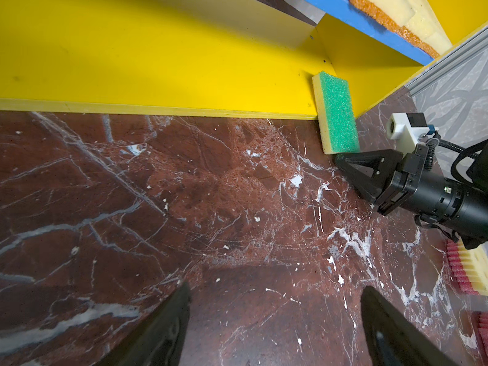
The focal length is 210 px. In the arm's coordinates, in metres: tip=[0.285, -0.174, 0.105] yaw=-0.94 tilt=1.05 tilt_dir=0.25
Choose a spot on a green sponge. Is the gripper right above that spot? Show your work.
Green sponge: at (330, 86)
Where the gripper would land: (206, 298)
Offset right in the picture ≈ 0.141 m
Offset up in the picture ≈ 0.269 m
Picture right, in the arm's axes = (cos(yaw), sin(yaw)) = (cos(-0.94), sin(-0.94)) = (0.590, -0.808)
Picture up, in the arm's axes = (-sin(yaw), cos(yaw)) = (0.808, 0.590)
Move = offset right × picture right + offset up × picture up = 0.141 × (0.590, -0.808) + 0.269 × (0.808, 0.590) = (0.301, 0.045) m
New position = tip + move = (0.285, -0.174) + (0.301, 0.045) = (0.586, -0.129) m
Distance to move = √(0.301² + 0.045²) = 0.304 m
Lined up (within 0.02 m)? 0.304 ≥ 0.02, so no
